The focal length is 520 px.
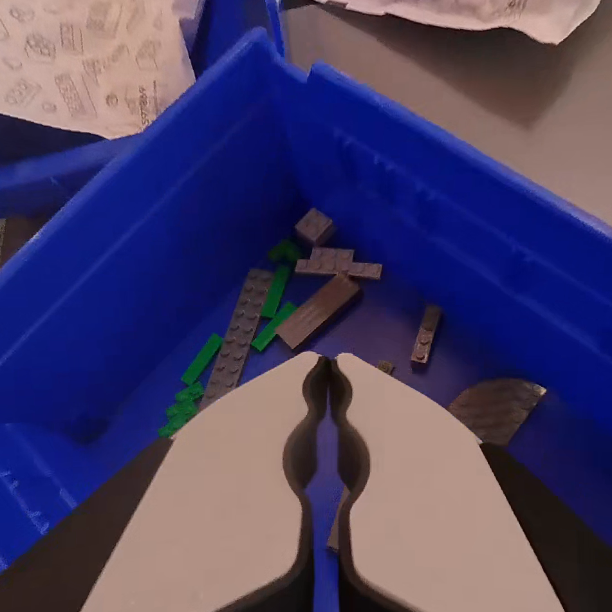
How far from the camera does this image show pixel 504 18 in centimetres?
30.8

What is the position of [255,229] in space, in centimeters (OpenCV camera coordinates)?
(-2.7, -3.6, 29.6)

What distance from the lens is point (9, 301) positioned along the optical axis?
22.1 cm

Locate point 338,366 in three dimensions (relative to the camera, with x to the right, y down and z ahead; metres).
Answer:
(0.008, 0.016, 0.117)

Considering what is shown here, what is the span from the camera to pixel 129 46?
34.3 cm

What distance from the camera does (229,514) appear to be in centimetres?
7.5

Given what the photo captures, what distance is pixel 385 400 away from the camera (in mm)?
104

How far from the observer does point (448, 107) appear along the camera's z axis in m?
0.333

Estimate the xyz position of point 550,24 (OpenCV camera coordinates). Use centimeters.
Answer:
(12.8, -14.0, 29.4)

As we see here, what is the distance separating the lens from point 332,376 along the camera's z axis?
117 millimetres

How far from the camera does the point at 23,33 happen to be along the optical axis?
33.0 centimetres

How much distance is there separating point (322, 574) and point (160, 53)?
302 mm

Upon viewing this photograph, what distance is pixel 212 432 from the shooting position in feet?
0.311
